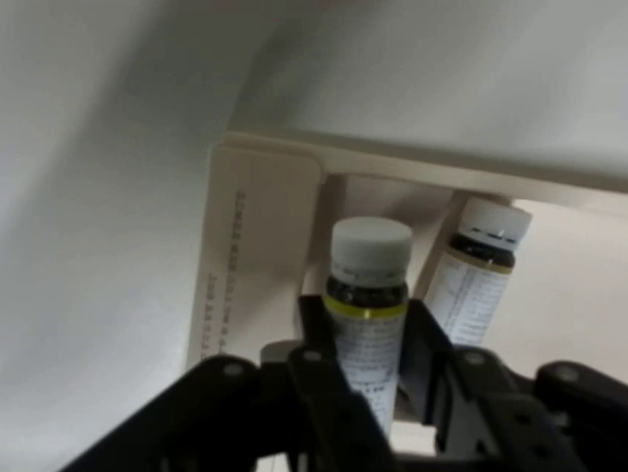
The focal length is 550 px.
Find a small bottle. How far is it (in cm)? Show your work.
Location: (371, 349)
Edge pixels: (332, 320), (403, 329)
Span in pixels = √((403 - 332)² + (329 - 320)²) = 72 px
True span ≈ 2.0 cm
Depth = focal length × true span / span in pixels = 550 × 2.0 / 72 = 15.3 cm
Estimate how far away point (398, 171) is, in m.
0.183
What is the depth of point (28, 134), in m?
0.187
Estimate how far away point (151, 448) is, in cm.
9.5
